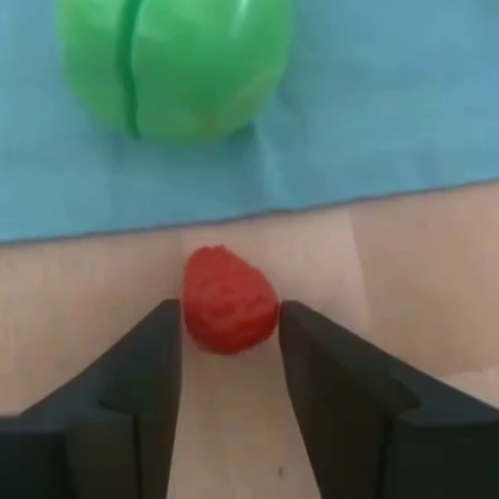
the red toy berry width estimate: 2.3 cm
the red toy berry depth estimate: 10.7 cm
